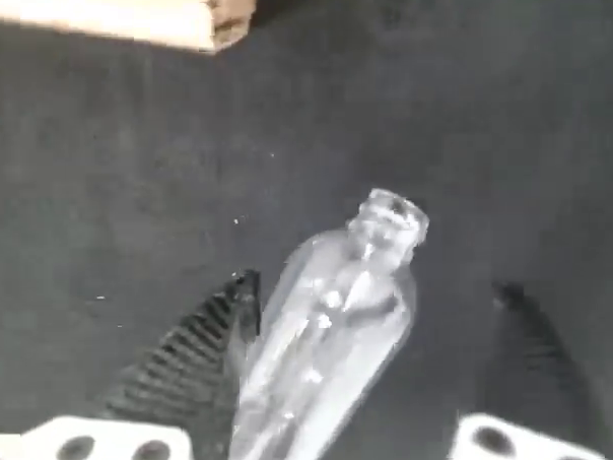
The black cloth at (109, 170) — depth?
A) 9 inches
B) 4 inches
C) 6 inches
C) 6 inches
What's the z-distance of pixel (563, 281) from the camera?
A) 6 inches
B) 3 inches
C) 4 inches
A) 6 inches
How far is it from the black cloth at (109, 170) over to pixel (606, 115)?
A) 3 inches
B) 24 inches
C) 6 inches
D) 12 inches
C) 6 inches
Depth-wise, pixel (195, 172) or pixel (103, 459): which comes first?
A) pixel (195, 172)
B) pixel (103, 459)
B) pixel (103, 459)
How much distance lies between pixel (190, 153) and pixel (563, 281), point to point?
A) 5 inches
B) 9 inches
A) 5 inches
What depth would a depth sensor at the camera report for pixel (160, 160)?
A) 28 inches
B) 10 inches
C) 17 inches
D) 6 inches
D) 6 inches
Tell me the distance between the camera and pixel (190, 153).
A) 6 inches
B) 3 inches
C) 2 inches
D) 1 inch
A) 6 inches
Work out how far pixel (103, 459) is from pixel (195, 172).
A) 4 inches
B) 2 inches
A) 4 inches
